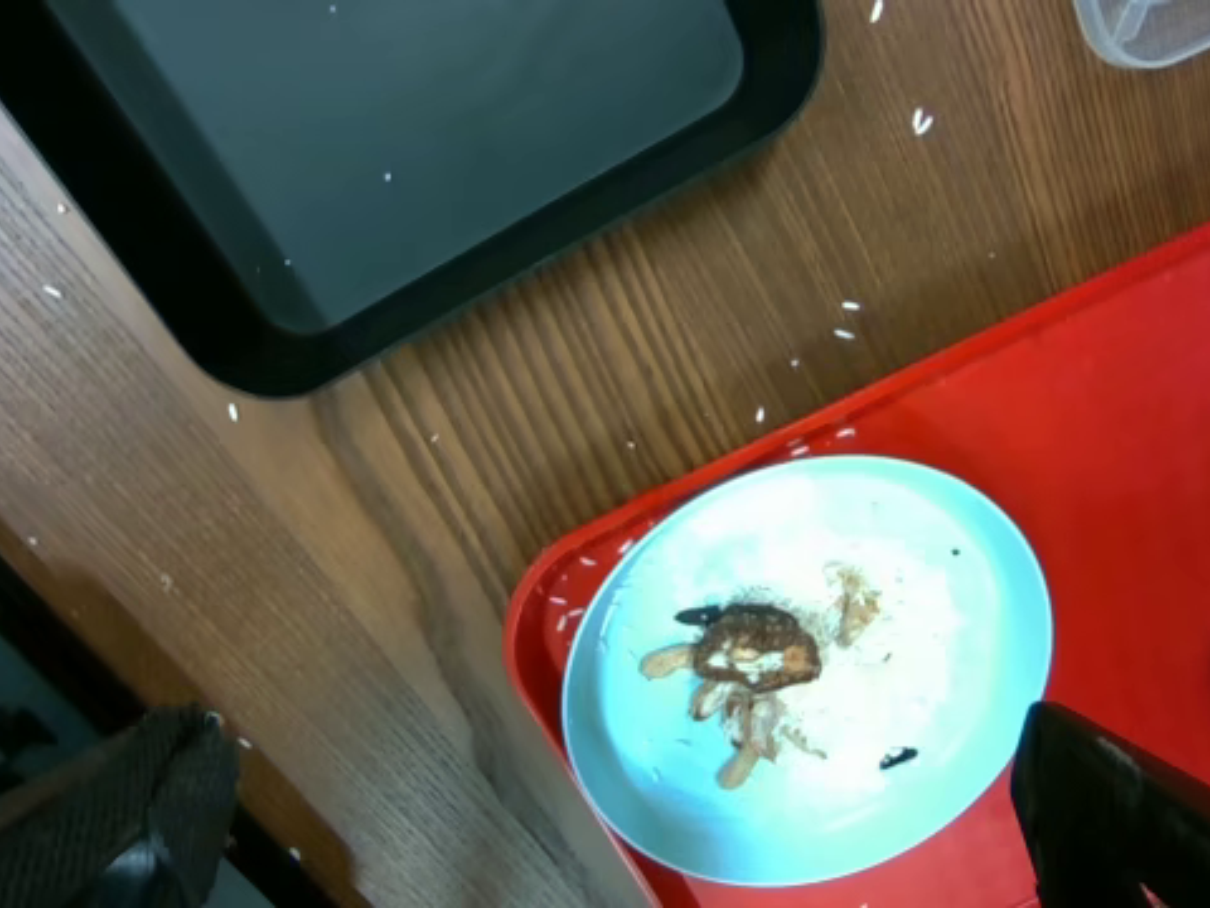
Would the red tray @ (1208, 379) be cut away before the middle if you cropped the photo bit by bit from its left side? no
For a person standing where the camera is and facing the same way, which hand, left or right, is nearer to the red tray @ (1208, 379)? right
Should the camera swing left or right to carry the black tray @ (278, 319) away from the centre of the view? right
